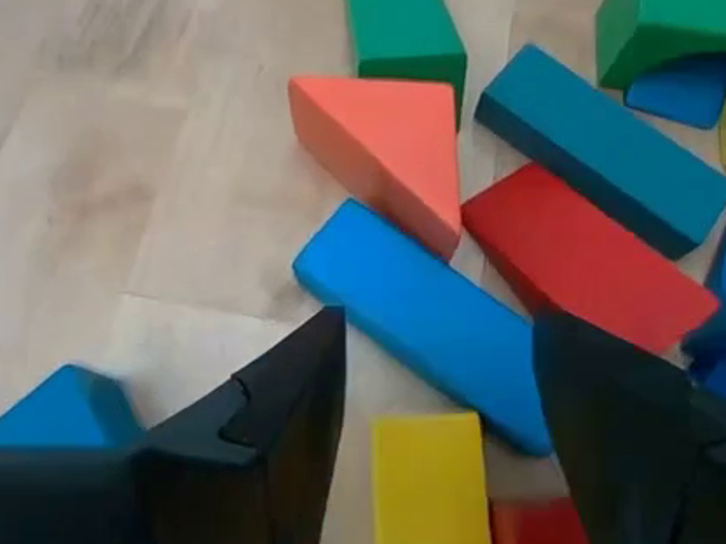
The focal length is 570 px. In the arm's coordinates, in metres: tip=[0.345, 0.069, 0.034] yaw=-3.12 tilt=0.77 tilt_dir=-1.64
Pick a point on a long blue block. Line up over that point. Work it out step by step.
Long blue block: pixel (424, 325)
Where the gripper would land: (422, 368)
Error right in the image ≈ 0.001 m
Error up in the image ≈ 0.010 m
Image right, in the arm's axes = (cos(yaw), sin(yaw)) = (cos(-3.12), sin(-3.12)) = (-1.000, -0.022)
Image up, in the arm's axes = (-sin(yaw), cos(yaw)) = (0.022, -1.000)
Move = error right · image right + error up · image up = 0.001 · (-1.000, -0.022) + 0.010 · (0.022, -1.000) = (-0.001, -0.010) m
New position = tip + move = (0.345, 0.069) + (-0.001, -0.010) = (0.344, 0.059) m
Distance to move = √((-0.001)² + (-0.010)²) = 0.010 m
Already lined up (within 0.02 m)? 0.010 < 0.02, so yes
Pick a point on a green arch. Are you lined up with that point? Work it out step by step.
Green arch: pixel (719, 13)
Where the gripper would land: (422, 368)
Error right in the image ≈ 0.083 m
Error up in the image ≈ 0.094 m
Image right, in the arm's axes = (cos(yaw), sin(yaw)) = (cos(-3.12), sin(-3.12)) = (-1.000, -0.022)
Image up, in the arm's axes = (-sin(yaw), cos(yaw)) = (0.022, -1.000)
Move = error right · image right + error up · image up = 0.083 · (-1.000, -0.022) + 0.094 · (0.022, -1.000) = (-0.081, -0.096) m
New position = tip + move = (0.345, 0.069) + (-0.081, -0.096) = (0.264, -0.027) m
Distance to move = √((-0.081)² + (-0.096)²) = 0.126 m
Lined up (within 0.02 m)? 0.126 ≥ 0.02, so no
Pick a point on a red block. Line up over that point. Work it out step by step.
Red block: pixel (589, 260)
Where the gripper would land: (422, 368)
Error right in the image ≈ 0.044 m
Error up in the image ≈ 0.027 m
Image right, in the arm's axes = (cos(yaw), sin(yaw)) = (cos(-3.12), sin(-3.12)) = (-1.000, -0.022)
Image up, in the arm's axes = (-sin(yaw), cos(yaw)) = (0.022, -1.000)
Move = error right · image right + error up · image up = 0.044 · (-1.000, -0.022) + 0.027 · (0.022, -1.000) = (-0.043, -0.028) m
New position = tip + move = (0.345, 0.069) + (-0.043, -0.028) = (0.302, 0.041) m
Distance to move = √((-0.043)² + (-0.028)²) = 0.051 m
Already lined up (within 0.02 m)? 0.051 ≥ 0.02, so no
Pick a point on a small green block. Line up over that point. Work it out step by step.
Small green block: pixel (409, 25)
Where the gripper would land: (422, 368)
Error right in the image ≈ -0.002 m
Error up in the image ≈ 0.096 m
Image right, in the arm's axes = (cos(yaw), sin(yaw)) = (cos(-3.12), sin(-3.12)) = (-1.000, -0.022)
Image up, in the arm's axes = (-sin(yaw), cos(yaw)) = (0.022, -1.000)
Move = error right · image right + error up · image up = -0.002 · (-1.000, -0.022) + 0.096 · (0.022, -1.000) = (0.004, -0.096) m
New position = tip + move = (0.345, 0.069) + (0.004, -0.096) = (0.349, -0.027) m
Distance to move = √(0.004² + (-0.096)²) = 0.096 m
Already lined up (within 0.02 m)? 0.096 ≥ 0.02, so no
